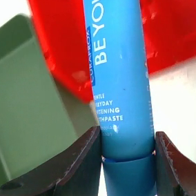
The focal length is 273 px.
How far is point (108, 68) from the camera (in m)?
0.136
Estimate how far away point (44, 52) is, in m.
0.287
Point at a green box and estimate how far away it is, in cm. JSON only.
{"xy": [1, 101], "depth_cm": 41.3}
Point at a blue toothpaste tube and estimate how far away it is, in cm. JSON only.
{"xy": [114, 39], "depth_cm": 13.5}
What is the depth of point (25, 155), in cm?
40.1
